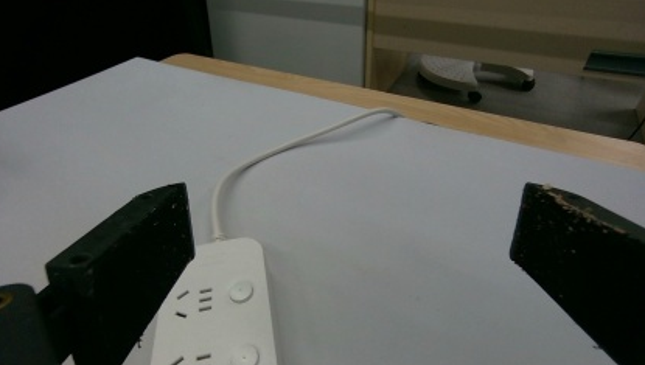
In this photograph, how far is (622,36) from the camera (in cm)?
98.4

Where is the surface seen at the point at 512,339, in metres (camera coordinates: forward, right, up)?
(0.214, 0.121, -0.100)

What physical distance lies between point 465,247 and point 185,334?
0.213 meters

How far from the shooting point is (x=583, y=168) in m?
0.350

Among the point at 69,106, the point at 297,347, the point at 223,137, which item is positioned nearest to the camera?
the point at 297,347

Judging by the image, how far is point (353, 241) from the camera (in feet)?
0.929

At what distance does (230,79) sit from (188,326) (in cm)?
47.8

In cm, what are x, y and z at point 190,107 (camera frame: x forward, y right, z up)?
(50.2, -19.7, 11.1)

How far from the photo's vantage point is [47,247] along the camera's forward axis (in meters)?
0.290

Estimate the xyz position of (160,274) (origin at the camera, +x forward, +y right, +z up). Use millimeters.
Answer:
(80, -38, -22)

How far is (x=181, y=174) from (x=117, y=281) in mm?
323

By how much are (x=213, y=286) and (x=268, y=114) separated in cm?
30.7

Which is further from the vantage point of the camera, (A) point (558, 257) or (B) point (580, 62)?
(B) point (580, 62)

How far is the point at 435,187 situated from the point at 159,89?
1.569ft

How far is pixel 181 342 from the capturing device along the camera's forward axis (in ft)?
0.618

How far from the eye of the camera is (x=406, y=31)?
50.25 inches

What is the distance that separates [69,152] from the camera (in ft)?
1.360

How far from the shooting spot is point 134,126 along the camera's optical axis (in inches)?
18.16

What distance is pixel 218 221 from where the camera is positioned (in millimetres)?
302

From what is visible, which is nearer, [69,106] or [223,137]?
[223,137]

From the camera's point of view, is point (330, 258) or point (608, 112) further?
point (608, 112)

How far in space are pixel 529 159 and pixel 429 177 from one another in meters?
0.119

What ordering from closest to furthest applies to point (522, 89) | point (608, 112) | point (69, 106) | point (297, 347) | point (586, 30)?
point (297, 347) → point (69, 106) → point (586, 30) → point (608, 112) → point (522, 89)
